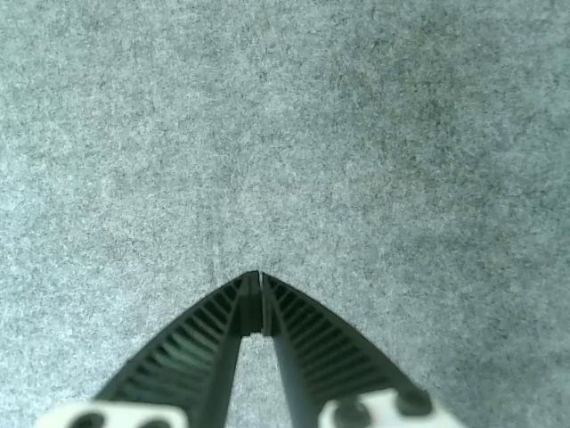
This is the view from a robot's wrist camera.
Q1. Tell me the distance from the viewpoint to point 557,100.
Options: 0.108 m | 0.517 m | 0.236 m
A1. 0.236 m

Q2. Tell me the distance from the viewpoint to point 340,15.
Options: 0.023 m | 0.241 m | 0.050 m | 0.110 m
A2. 0.241 m

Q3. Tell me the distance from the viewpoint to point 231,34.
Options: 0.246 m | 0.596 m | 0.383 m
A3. 0.246 m

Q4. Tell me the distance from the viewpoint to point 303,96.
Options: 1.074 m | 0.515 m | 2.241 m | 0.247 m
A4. 0.247 m

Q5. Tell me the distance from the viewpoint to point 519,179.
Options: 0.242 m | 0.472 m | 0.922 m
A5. 0.242 m

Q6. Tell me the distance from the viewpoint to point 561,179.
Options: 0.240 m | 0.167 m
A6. 0.240 m

